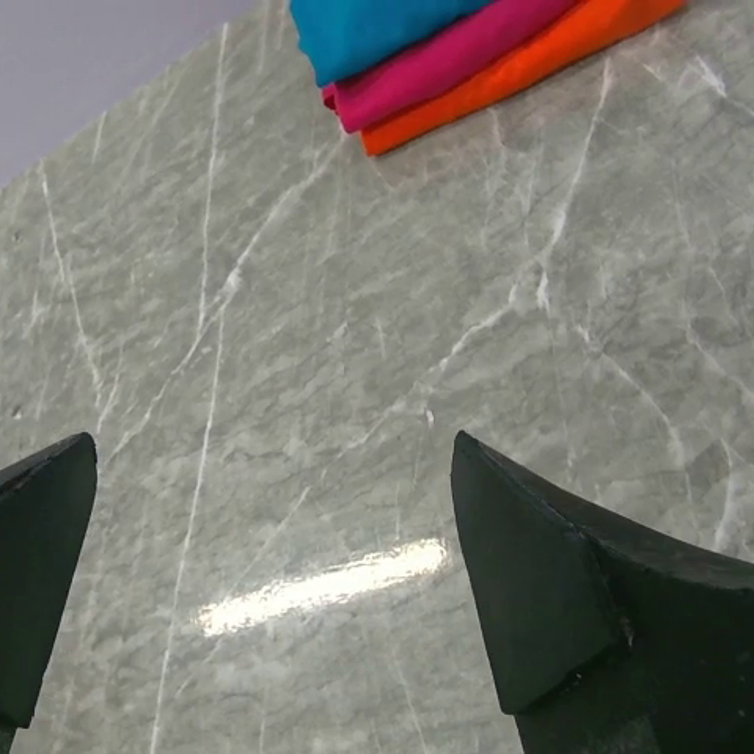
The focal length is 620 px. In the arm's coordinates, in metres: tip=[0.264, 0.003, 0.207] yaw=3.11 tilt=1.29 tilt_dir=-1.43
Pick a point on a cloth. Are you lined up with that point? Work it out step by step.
Cloth: at (596, 24)
Spot straight below the gripper: (489, 534)
Error right in the image ≈ 0.095 m
Error up in the image ≈ 0.275 m
Image right, in the arm's axes = (cos(yaw), sin(yaw)) = (cos(3.11), sin(3.11)) = (-1.000, 0.032)
Image up, in the arm's axes = (-sin(yaw), cos(yaw)) = (-0.032, -1.000)
Move = error right × image right + error up × image up = 0.095 × (-1.000, 0.032) + 0.275 × (-0.032, -1.000) = (-0.104, -0.272) m
Goal = tip + move = (0.264, 0.003) + (-0.104, -0.272) = (0.160, -0.269) m
Distance to move = √((-0.104)² + (-0.272)²) = 0.291 m
Lined up (within 0.02 m)? 0.291 ≥ 0.02, so no
